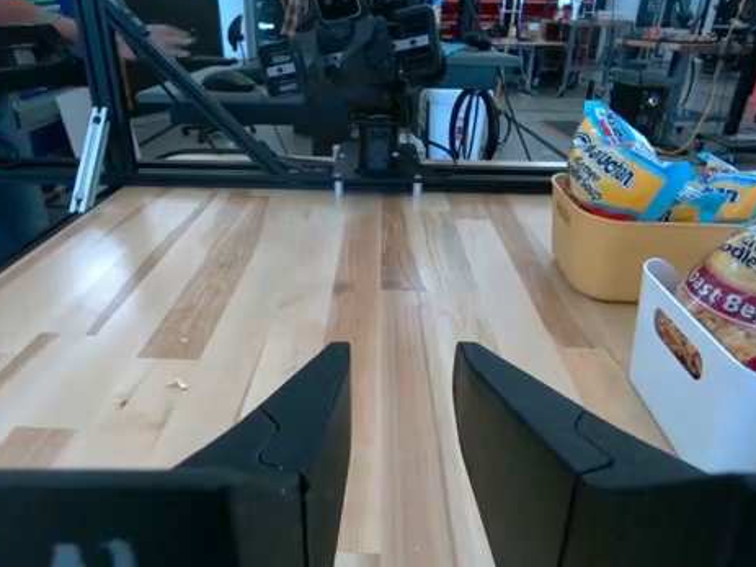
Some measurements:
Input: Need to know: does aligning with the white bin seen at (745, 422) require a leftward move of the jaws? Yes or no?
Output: no
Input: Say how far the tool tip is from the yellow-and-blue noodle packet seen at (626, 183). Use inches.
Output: 14.8 in
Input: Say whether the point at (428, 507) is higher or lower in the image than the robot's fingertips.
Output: lower
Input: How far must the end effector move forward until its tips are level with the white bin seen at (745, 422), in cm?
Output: 11.7 cm
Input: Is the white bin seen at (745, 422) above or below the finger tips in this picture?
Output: below
